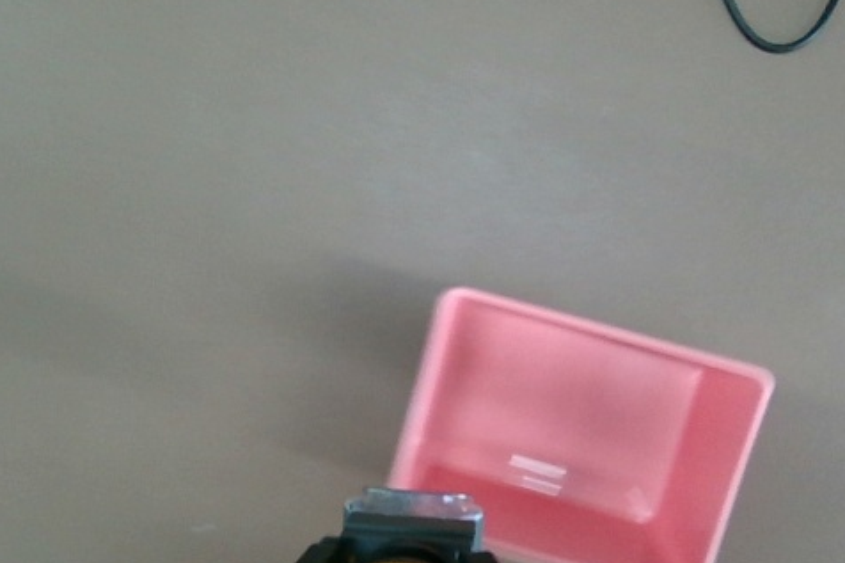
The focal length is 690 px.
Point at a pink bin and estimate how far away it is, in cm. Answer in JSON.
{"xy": [599, 439], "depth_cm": 36.2}
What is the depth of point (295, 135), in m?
0.357
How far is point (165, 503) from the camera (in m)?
0.388
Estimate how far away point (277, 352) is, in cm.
37.2
